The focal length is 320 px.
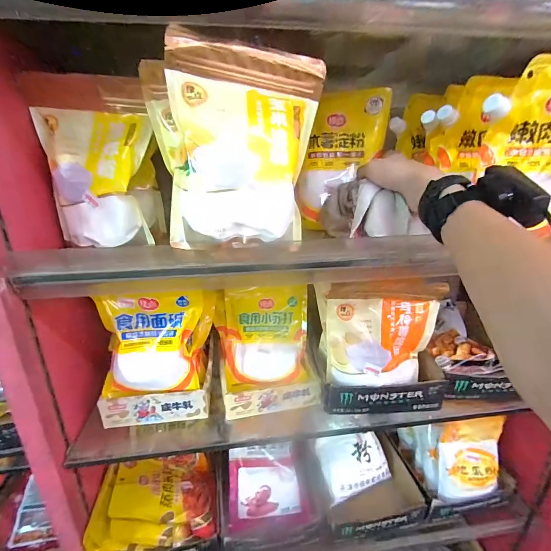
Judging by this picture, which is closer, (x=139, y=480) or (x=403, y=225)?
(x=403, y=225)

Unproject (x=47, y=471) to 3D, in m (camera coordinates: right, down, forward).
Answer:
(-0.274, 0.236, 0.385)

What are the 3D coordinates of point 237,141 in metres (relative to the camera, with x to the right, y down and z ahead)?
(-0.037, -0.128, 0.306)

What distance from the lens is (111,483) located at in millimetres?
528

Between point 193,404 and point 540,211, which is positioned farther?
point 193,404

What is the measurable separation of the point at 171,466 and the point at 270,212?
0.564 m

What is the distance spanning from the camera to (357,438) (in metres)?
0.631

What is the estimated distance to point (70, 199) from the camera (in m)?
0.373

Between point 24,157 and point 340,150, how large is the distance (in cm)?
40.3

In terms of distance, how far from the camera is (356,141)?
483mm

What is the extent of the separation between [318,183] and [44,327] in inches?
16.51

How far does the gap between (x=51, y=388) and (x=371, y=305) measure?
1.387ft

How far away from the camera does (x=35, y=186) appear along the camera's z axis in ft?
1.204

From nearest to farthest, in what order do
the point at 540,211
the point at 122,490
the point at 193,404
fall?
the point at 540,211 < the point at 193,404 < the point at 122,490

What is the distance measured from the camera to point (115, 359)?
0.430m

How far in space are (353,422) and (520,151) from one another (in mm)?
521

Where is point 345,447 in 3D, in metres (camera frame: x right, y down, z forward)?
(0.137, 0.336, 0.625)

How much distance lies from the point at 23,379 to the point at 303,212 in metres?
0.422

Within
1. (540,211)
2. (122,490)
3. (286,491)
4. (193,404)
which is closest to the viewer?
(540,211)

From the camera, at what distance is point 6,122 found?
1.062ft

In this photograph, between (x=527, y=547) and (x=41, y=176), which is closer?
(x=41, y=176)

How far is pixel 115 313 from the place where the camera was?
0.425 m

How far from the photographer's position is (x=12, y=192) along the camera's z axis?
33.0cm
